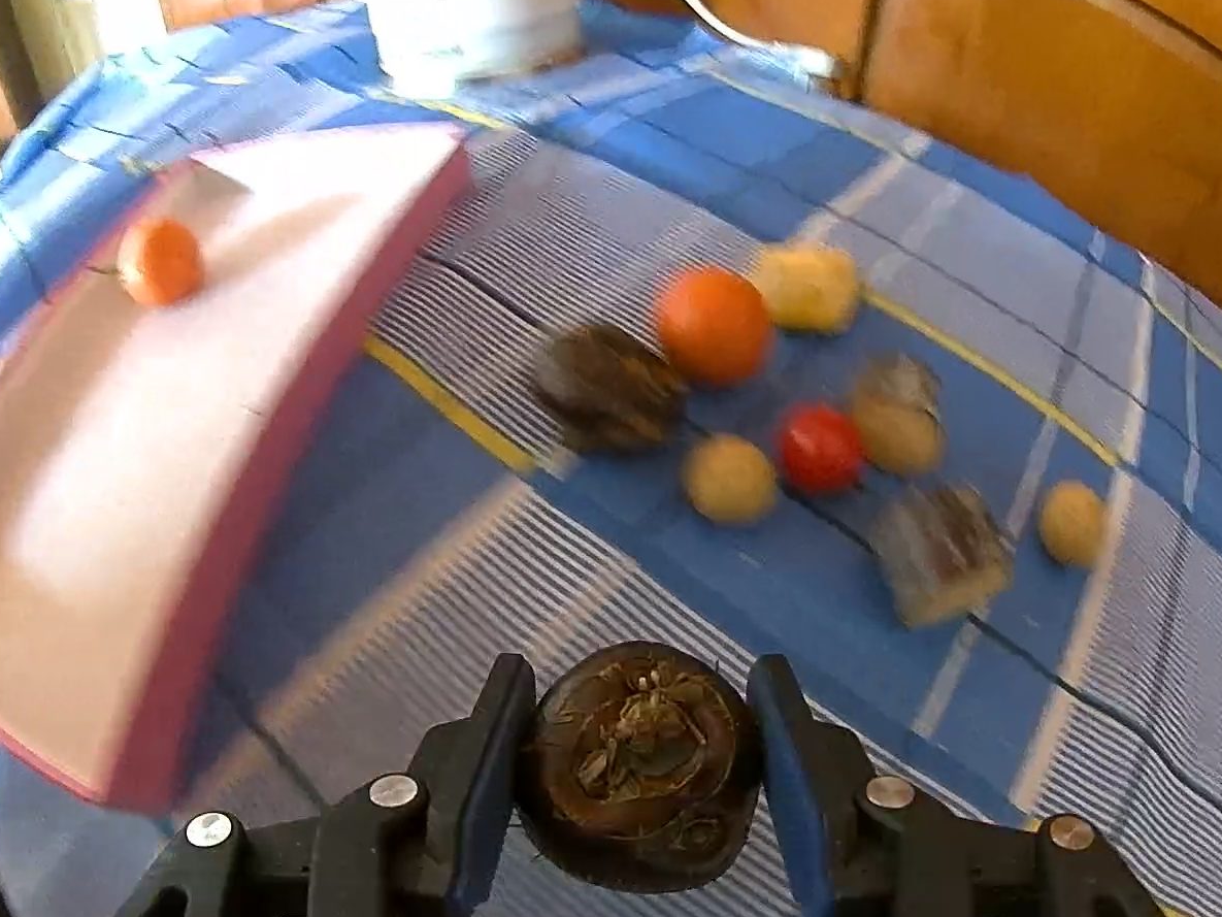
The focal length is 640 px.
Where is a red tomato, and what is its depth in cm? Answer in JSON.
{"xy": [821, 453], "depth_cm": 18.0}
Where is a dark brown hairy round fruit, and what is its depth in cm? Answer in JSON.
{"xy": [638, 764], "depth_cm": 9.8}
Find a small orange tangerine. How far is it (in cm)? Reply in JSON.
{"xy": [157, 262], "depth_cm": 20.3}
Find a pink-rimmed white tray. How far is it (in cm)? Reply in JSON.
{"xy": [117, 620], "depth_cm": 15.0}
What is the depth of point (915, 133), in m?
0.348
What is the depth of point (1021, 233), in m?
0.291
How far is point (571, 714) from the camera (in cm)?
10.3
